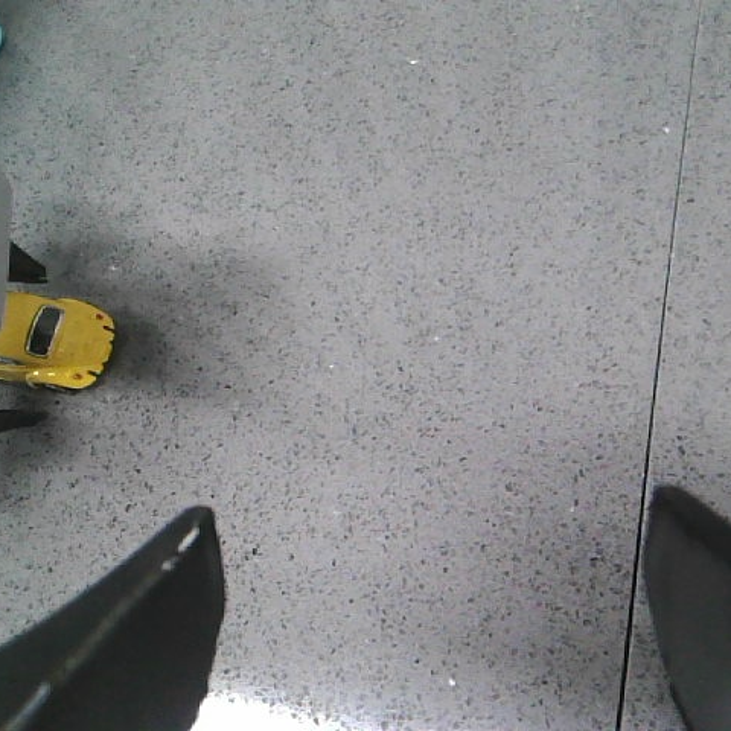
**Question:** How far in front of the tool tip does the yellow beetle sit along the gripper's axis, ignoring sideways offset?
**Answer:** Approximately 245 millimeters

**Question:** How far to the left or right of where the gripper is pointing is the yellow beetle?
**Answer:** Left 186 millimeters

